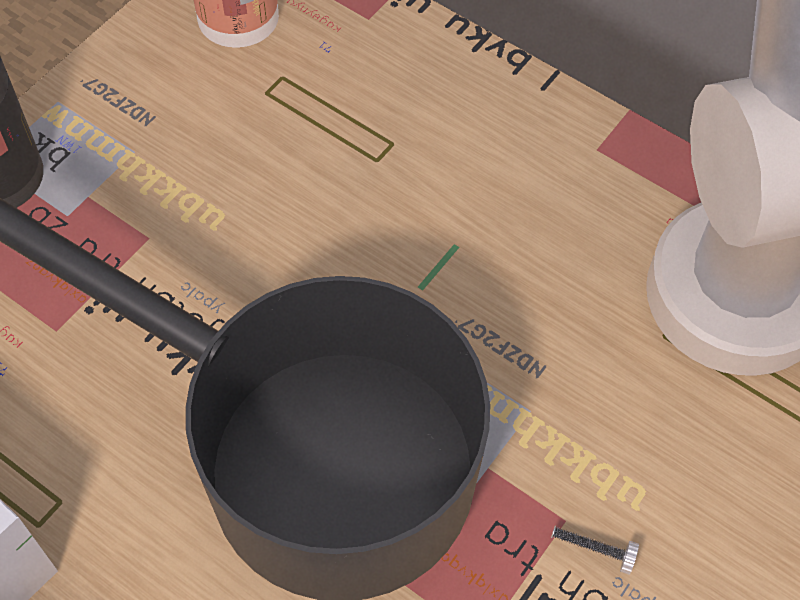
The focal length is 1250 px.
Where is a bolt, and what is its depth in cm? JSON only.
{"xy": [601, 548], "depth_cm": 74.3}
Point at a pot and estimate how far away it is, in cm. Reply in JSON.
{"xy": [314, 419], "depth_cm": 79.2}
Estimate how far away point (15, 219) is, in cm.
72.6
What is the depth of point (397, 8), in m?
0.970
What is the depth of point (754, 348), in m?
0.786
